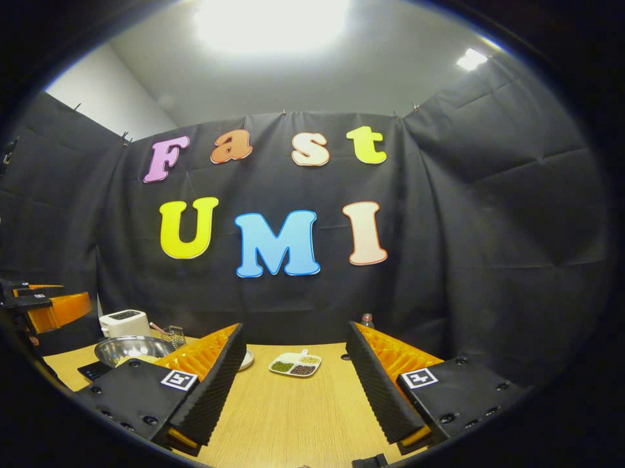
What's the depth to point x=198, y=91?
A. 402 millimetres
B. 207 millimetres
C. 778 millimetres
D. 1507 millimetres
D
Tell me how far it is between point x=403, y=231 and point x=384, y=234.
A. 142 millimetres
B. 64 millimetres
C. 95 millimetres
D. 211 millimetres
C
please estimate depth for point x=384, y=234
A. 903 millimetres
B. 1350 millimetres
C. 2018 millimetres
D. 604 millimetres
A
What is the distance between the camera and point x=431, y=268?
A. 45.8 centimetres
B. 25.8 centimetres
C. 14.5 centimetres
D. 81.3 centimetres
D
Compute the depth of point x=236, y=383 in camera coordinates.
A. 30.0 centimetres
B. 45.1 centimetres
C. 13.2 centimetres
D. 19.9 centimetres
B
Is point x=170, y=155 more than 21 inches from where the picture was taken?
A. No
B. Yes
B
